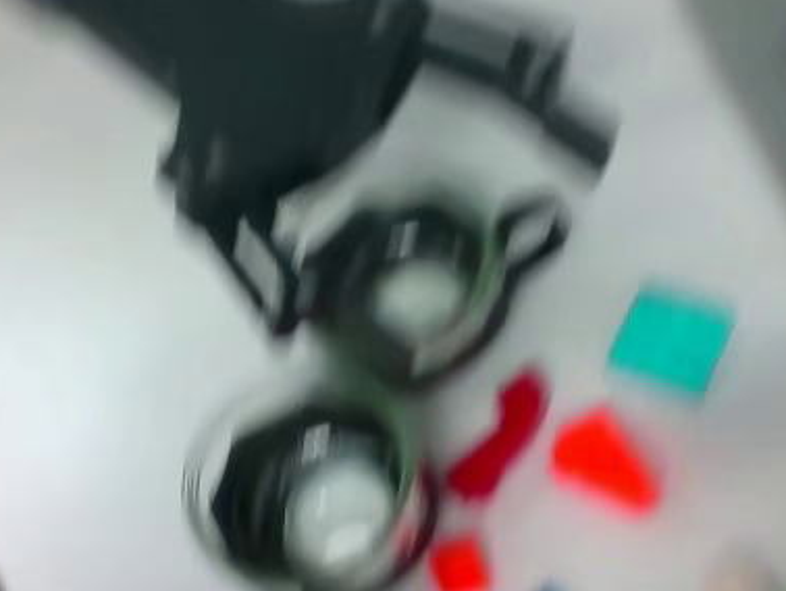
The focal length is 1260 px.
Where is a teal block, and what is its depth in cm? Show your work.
Location: (672, 333)
Edges: (624, 320), (719, 356)
Size in pixels = √((719 - 624)² + (356 - 320)²) = 102 px
Actual size ≈ 3.3 cm
Distance from the camera = focal length · actual size / size in pixels = 1260 · 3.3 / 102 = 40.8 cm
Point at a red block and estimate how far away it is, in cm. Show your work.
Location: (593, 456)
Edges: (567, 424), (635, 510)
Size in pixels = √((635 - 567)² + (510 - 424)²) = 110 px
Actual size ≈ 3.4 cm
Distance from the camera = focal length · actual size / size in pixels = 1260 · 3.4 / 110 = 38.9 cm
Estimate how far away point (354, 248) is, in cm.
45.9
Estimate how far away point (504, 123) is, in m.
0.492
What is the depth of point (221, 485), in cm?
41.3
